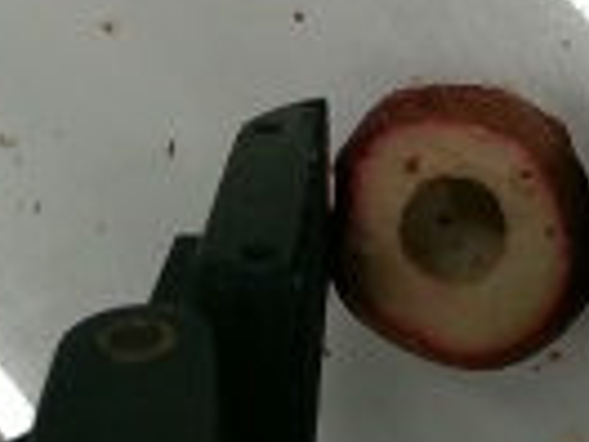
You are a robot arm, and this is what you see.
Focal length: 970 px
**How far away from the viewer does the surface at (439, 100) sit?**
83 mm

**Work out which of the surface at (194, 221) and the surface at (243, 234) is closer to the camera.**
The surface at (243, 234)

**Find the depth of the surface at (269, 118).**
95 mm

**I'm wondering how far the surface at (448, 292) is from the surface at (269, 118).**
25 mm

